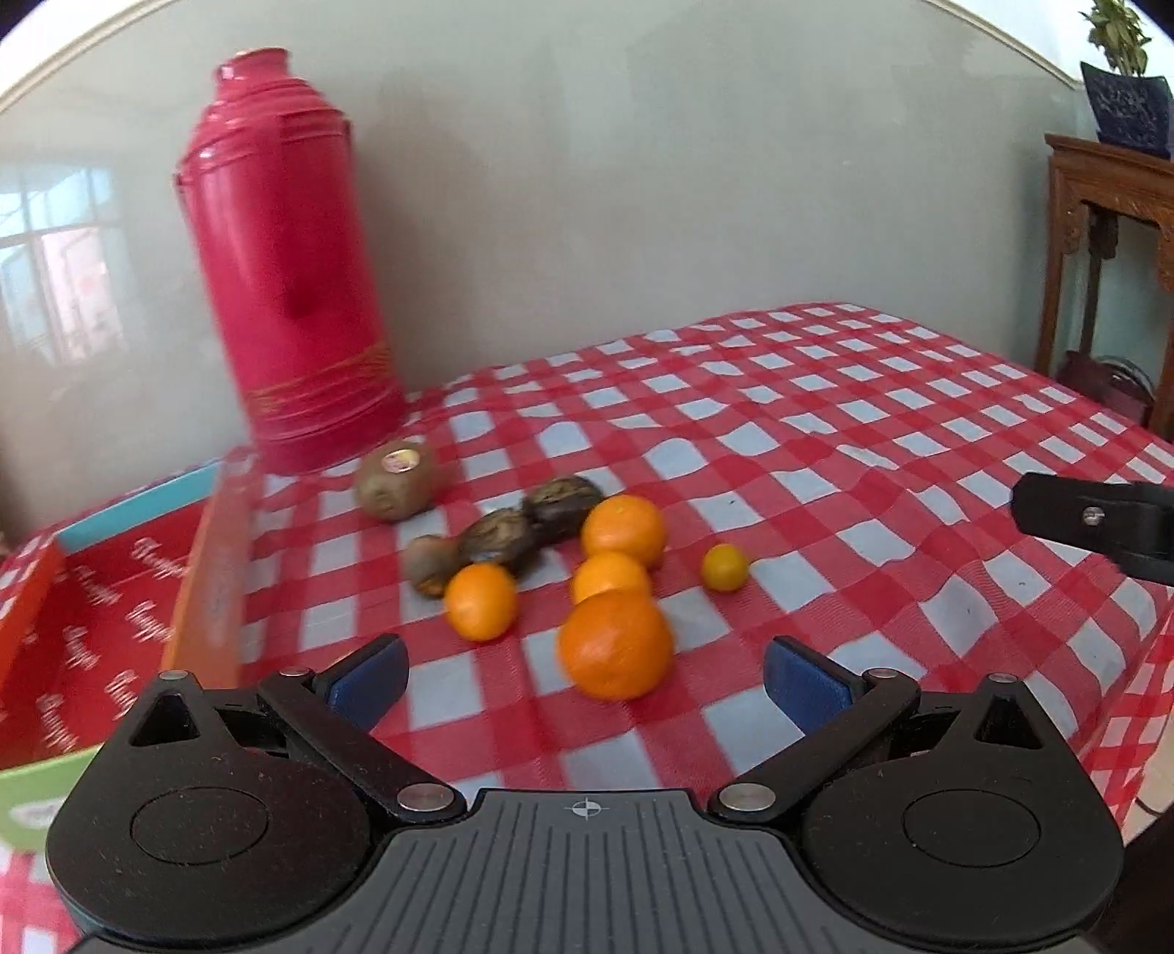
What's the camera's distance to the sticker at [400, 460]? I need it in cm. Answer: Around 31.1 cm.
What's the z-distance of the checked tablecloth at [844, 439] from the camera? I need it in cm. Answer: That's 33.9 cm.
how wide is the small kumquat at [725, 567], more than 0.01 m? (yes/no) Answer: yes
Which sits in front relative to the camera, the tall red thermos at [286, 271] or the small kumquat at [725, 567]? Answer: That would be the small kumquat.
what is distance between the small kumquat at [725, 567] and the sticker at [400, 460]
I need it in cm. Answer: Best guess: 19.5 cm.
